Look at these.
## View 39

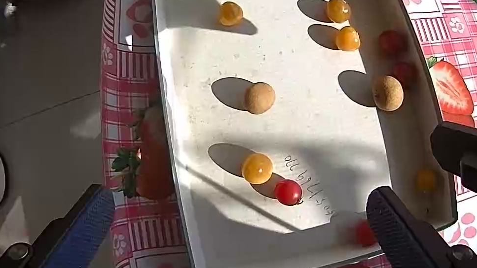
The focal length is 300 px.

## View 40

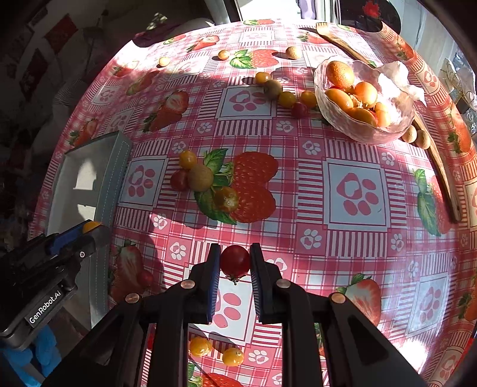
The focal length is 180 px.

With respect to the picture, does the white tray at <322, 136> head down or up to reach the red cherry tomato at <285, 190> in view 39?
down
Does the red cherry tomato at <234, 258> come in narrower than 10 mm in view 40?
No.
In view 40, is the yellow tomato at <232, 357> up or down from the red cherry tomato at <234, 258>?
down
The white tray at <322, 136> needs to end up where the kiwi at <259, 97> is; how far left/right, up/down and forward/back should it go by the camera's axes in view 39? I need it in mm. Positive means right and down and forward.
-52, -30, -11
